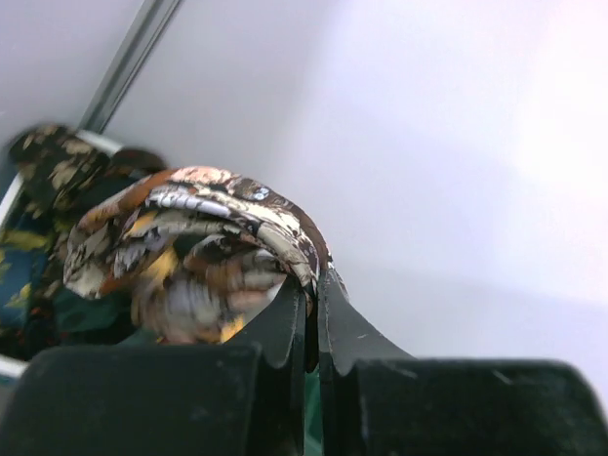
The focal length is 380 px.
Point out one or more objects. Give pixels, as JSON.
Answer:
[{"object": "brown-floral tie", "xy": [193, 233]}]

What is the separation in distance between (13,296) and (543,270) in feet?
2.364

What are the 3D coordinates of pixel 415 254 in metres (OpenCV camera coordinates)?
(0.188, 0.045, 0.641)

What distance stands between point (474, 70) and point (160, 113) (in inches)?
17.84

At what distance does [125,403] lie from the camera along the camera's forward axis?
0.031 m

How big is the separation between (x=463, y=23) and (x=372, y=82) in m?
0.120

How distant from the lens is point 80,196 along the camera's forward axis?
1.683ft

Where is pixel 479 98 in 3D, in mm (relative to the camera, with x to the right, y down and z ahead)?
(219, -162, 468)

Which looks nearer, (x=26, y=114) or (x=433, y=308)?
(x=26, y=114)

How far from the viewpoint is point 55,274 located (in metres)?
0.441

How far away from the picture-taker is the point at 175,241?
15.6 cm

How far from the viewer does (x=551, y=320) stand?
25.89 inches

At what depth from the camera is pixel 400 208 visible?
23.28 inches

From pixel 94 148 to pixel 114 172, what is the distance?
0.042 metres

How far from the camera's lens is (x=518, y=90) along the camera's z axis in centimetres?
45.2

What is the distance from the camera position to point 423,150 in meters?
0.527

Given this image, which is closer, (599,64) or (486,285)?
(599,64)

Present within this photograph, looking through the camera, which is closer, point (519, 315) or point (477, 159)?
point (477, 159)
